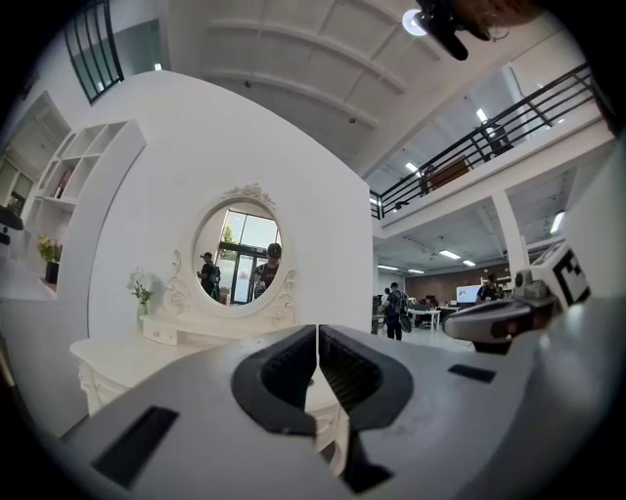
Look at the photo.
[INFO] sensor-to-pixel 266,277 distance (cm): 72.8
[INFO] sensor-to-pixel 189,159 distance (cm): 65.9
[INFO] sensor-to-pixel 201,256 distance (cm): 62.9
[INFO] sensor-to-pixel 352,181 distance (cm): 118.3
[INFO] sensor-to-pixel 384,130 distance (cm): 345.9
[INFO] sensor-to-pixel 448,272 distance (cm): 488.3
